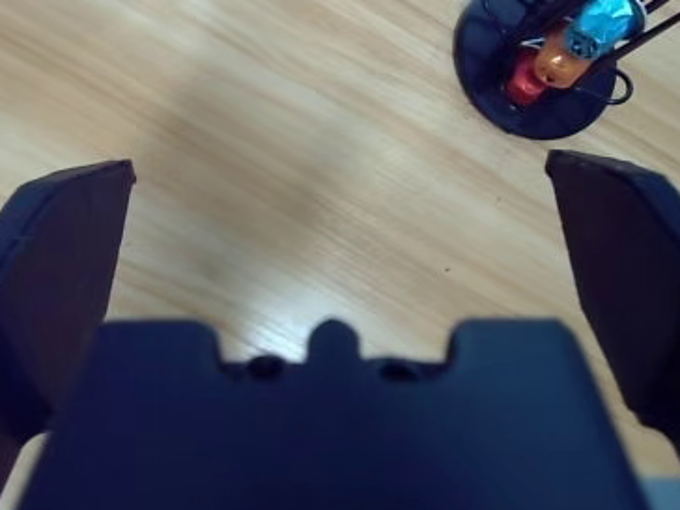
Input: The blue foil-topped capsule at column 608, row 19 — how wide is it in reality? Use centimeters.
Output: 2.4 cm
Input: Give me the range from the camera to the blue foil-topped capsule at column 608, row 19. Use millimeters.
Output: 259 mm
